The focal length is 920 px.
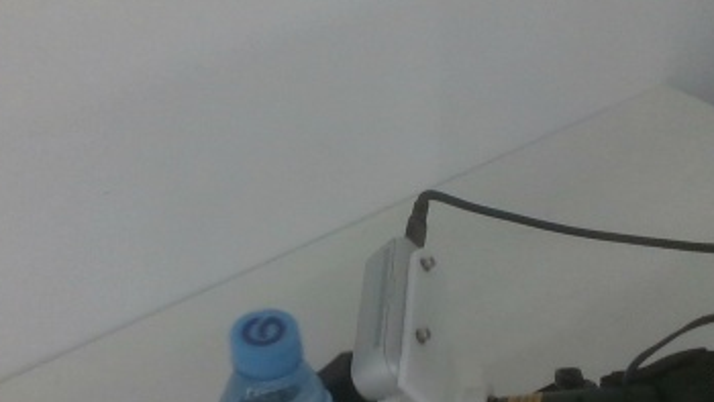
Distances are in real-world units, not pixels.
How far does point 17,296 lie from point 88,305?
0.052m

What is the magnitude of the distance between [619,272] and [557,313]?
0.211 ft

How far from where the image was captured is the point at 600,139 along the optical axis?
83.9cm

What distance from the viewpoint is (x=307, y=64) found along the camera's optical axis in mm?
636

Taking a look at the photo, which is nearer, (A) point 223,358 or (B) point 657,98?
(A) point 223,358

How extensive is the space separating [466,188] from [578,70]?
0.140 metres

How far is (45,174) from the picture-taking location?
0.562 meters

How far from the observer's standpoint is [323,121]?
2.194ft

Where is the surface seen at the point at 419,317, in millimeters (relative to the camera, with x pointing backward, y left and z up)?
(-385, -26, -49)

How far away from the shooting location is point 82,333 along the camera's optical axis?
0.636 metres

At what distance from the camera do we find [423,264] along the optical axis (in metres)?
0.404

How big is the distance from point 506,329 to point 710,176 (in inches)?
9.83

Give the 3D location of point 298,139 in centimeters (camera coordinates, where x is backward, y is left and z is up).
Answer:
(-66.4, 4.2, 4.4)

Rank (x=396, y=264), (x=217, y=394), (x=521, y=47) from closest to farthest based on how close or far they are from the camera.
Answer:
(x=396, y=264), (x=217, y=394), (x=521, y=47)

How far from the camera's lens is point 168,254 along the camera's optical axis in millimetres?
646

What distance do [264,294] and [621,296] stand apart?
26.0 centimetres

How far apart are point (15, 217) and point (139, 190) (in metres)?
0.081

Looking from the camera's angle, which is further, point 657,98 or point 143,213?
point 657,98

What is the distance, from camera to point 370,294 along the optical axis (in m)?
0.397

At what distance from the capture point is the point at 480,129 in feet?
2.521

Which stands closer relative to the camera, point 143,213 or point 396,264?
point 396,264

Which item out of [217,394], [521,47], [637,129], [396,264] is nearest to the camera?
[396,264]

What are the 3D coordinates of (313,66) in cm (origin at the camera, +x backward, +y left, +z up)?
(-64.0, 3.0, 9.2)
